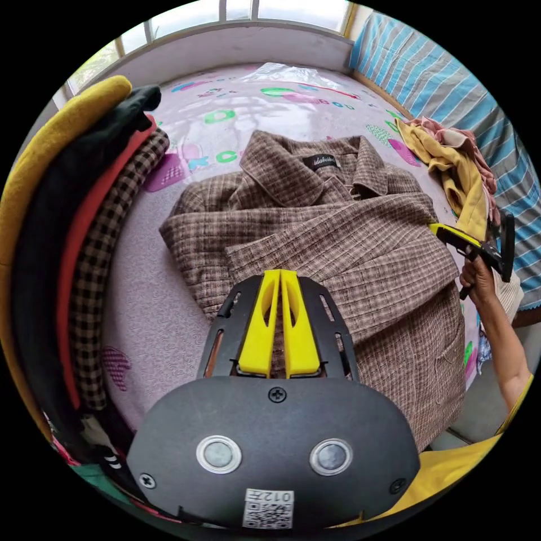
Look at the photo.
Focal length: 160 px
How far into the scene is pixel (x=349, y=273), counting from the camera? Roughly 17 centimeters
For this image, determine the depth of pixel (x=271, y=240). Roughly 17 centimeters
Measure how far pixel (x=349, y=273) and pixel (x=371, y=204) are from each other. Roughly 11 centimeters
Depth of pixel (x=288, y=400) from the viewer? Roughly 4 centimeters
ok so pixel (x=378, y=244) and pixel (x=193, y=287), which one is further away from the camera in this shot Pixel (x=378, y=244)
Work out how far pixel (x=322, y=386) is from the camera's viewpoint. Roughly 5 centimeters
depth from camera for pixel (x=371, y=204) Roughly 19 centimeters
